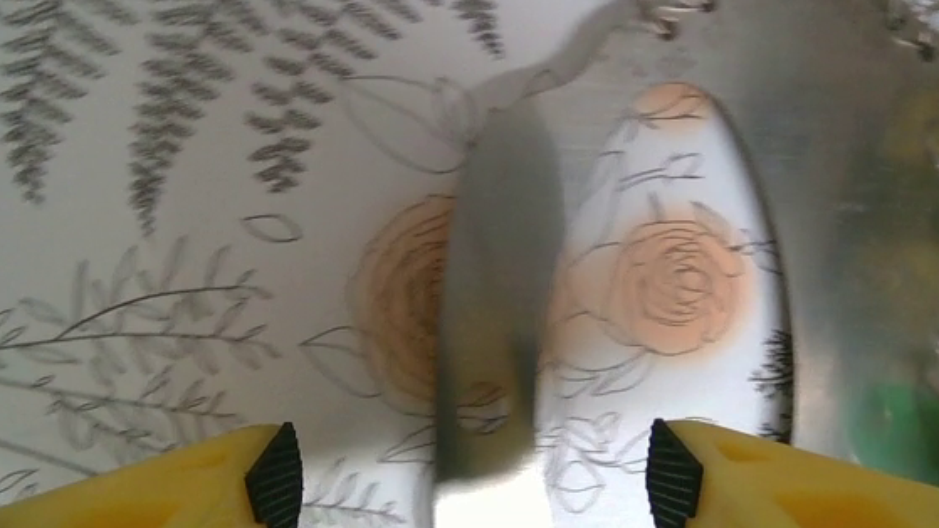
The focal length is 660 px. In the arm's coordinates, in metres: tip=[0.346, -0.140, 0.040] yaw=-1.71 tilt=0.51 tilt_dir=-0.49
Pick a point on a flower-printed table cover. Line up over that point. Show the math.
Flower-printed table cover: pixel (219, 39)
Where the gripper would land: (448, 406)
Gap right in the image ≈ -0.038 m
Gap up in the image ≈ 0.064 m
Image right, in the arm's axes = (cos(yaw), sin(yaw)) = (cos(-1.71), sin(-1.71)) = (-0.139, -0.990)
Image up, in the arm's axes = (-sin(yaw), cos(yaw)) = (0.990, -0.139)
Move = gap right * image right + gap up * image up = -0.038 * (-0.139, -0.990) + 0.064 * (0.990, -0.139) = (0.069, 0.029) m
Target = tip + move = (0.346, -0.140) + (0.069, 0.029) = (0.415, -0.111) m
Distance to move = sqrt(0.069^2 + 0.029^2) = 0.075 m
Lined up to begin with (within 0.02 m)? 0.075 >= 0.02, so no
